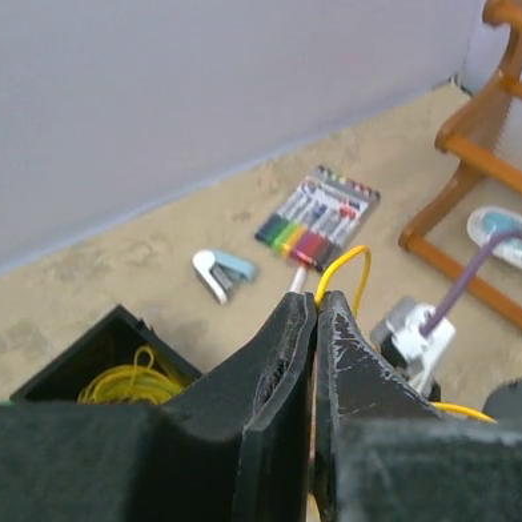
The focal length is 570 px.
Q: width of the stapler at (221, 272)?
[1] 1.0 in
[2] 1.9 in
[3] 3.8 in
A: [2]
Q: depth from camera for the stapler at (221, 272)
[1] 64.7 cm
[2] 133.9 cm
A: [1]
